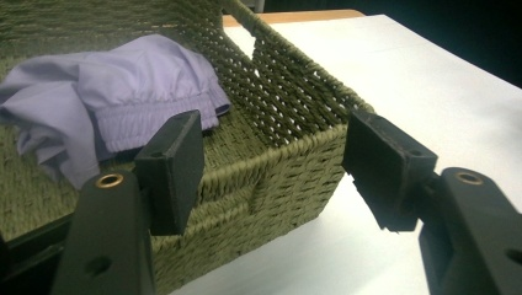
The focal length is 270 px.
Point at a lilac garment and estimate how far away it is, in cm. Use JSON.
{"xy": [122, 92], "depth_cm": 22.1}
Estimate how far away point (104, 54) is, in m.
0.255
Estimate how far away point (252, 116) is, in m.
0.302
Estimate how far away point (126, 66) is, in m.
0.249
